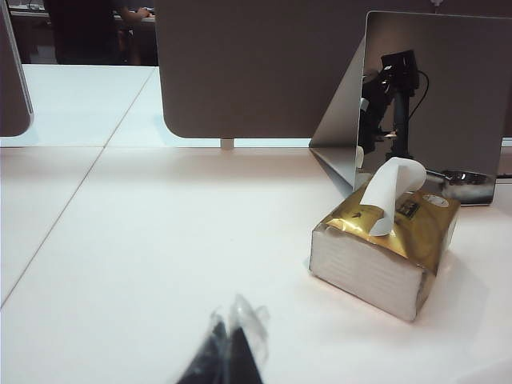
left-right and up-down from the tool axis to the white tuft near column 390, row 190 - 11.3 cm right and 6.5 cm down
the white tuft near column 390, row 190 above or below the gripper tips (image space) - above
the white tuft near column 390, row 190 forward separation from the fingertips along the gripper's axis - 20.1 cm
